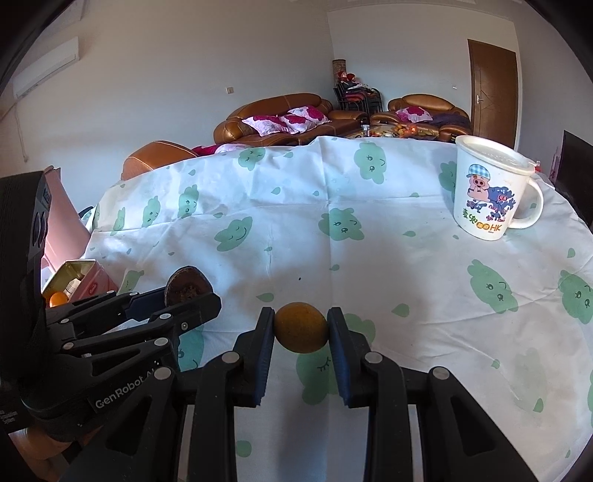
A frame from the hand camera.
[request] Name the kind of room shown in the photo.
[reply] A living room
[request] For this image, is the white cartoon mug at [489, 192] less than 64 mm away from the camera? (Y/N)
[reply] N
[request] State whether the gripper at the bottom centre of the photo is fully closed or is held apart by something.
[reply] Held apart, gripping a round object
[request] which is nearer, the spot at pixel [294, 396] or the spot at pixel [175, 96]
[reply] The spot at pixel [294, 396], by the look of it.
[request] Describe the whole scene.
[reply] A black gripper holds a small round yellow-brown object above a white cloth printed with green cartoon shapes, while another black gripper on the left holds a dark brown object. A white mug with cartoon pictures stands on the right. Behind are brown leather sofas with pink and white cushions, a brown door and a wall-mounted air conditioner.
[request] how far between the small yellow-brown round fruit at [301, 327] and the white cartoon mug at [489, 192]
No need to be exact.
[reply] 213 mm or so.
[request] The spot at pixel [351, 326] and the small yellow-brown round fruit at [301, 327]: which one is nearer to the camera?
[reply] The small yellow-brown round fruit at [301, 327] is closer.
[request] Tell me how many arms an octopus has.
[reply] Eight
